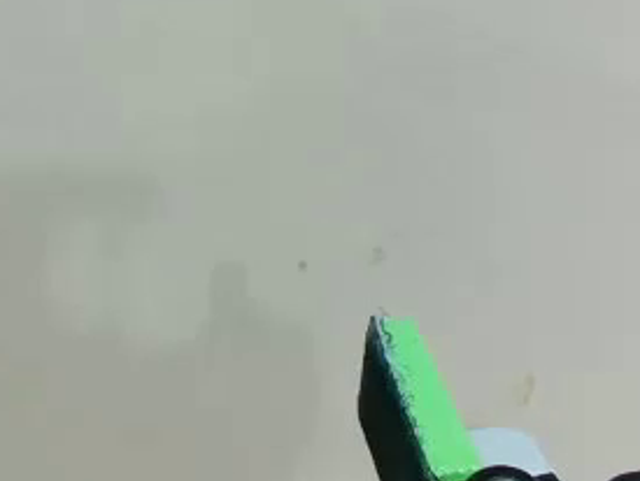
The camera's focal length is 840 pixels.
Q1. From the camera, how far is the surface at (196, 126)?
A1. 261 millimeters

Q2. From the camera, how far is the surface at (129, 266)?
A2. 252 millimeters

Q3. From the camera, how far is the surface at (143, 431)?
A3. 254 millimeters

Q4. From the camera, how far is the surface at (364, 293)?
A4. 280 millimeters

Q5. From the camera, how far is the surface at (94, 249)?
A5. 249 millimeters

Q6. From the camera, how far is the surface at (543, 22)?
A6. 309 millimeters

